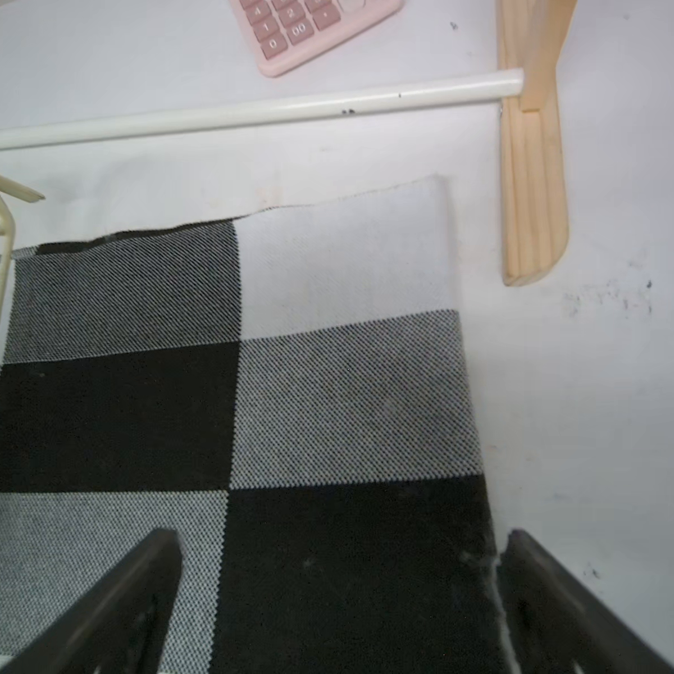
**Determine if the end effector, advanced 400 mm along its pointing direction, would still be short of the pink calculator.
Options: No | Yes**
No

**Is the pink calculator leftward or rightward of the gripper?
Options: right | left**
left

